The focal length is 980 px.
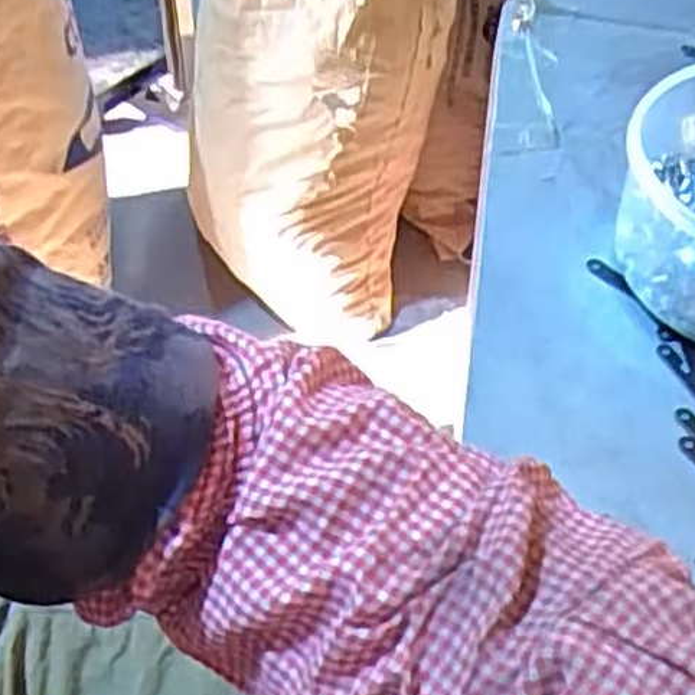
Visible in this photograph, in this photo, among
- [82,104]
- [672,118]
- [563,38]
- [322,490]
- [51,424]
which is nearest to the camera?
[51,424]

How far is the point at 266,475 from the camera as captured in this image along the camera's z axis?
1.019ft

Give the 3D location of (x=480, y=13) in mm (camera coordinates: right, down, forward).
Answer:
(213, -531, 1586)

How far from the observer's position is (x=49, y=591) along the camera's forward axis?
1.037 feet

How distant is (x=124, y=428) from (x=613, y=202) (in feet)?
1.06

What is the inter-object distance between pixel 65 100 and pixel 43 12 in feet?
0.38

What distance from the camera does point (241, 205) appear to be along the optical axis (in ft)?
4.43

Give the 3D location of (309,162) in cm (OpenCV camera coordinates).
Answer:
(-4.8, -23.7, 127.9)

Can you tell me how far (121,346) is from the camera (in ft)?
0.97

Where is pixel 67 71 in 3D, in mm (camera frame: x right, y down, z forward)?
(-333, -328, 1205)

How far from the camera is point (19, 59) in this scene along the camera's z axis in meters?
1.12

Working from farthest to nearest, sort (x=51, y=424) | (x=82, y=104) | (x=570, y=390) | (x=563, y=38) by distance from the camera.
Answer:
(x=82, y=104)
(x=563, y=38)
(x=570, y=390)
(x=51, y=424)

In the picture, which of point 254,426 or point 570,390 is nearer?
point 254,426

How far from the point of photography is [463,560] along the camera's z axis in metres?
0.29

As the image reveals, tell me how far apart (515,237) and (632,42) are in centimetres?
19.6

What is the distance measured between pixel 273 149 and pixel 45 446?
1027 millimetres

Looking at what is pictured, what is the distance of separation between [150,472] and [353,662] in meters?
0.09

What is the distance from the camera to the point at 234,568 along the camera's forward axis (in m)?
0.31

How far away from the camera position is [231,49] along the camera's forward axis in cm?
118.8

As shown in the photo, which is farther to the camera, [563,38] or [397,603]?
[563,38]

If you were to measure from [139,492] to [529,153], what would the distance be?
12.54 inches

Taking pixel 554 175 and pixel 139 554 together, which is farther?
pixel 554 175

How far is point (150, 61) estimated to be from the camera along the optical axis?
1715 mm
